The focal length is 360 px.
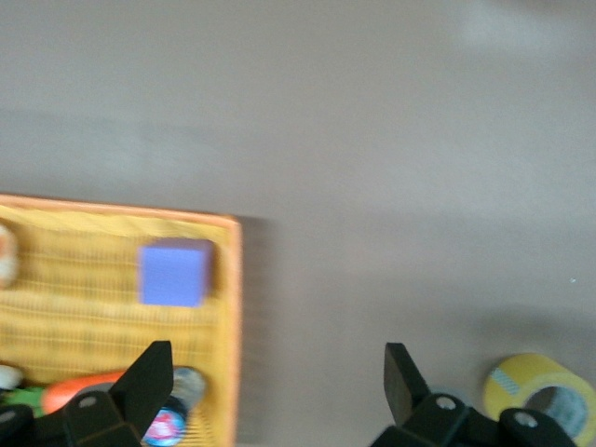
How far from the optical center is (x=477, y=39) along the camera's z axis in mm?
417

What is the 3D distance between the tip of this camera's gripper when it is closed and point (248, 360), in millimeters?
303

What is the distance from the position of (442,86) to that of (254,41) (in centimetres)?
22.5

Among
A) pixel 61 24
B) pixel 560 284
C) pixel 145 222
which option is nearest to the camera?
pixel 145 222

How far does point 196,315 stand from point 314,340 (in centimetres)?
14.7

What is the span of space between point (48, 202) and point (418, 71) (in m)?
0.426

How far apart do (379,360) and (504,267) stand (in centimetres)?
19.4

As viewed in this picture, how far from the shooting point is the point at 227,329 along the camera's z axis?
0.373m

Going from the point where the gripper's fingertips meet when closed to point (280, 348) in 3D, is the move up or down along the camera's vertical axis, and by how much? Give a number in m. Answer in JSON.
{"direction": "down", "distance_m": 0.087}

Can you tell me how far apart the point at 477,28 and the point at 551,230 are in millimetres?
259

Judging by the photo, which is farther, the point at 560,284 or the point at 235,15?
the point at 560,284

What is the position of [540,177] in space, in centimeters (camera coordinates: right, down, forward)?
(29.2, -6.1, 43.6)

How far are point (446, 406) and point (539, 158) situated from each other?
1.426ft

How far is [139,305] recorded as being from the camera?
0.430 metres

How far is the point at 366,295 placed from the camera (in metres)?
0.443

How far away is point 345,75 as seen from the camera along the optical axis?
41.7 cm

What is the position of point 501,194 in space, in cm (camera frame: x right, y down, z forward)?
(24.4, -4.1, 43.6)

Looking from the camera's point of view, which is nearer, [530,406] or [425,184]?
[425,184]

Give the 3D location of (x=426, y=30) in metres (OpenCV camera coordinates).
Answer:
(0.146, -0.229, 0.415)

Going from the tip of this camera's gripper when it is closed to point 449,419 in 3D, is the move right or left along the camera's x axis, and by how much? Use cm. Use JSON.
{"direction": "right", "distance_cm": 5.1}

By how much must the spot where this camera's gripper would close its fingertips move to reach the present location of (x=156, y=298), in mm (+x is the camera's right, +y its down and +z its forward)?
(-136, 10, 202)

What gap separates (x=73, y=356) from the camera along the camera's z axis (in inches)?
17.09

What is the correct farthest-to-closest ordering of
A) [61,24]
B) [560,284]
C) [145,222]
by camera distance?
1. [560,284]
2. [61,24]
3. [145,222]

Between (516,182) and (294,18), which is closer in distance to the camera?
(294,18)

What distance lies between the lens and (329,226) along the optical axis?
1.420 feet

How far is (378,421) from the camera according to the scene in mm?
459

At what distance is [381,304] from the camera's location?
444 mm
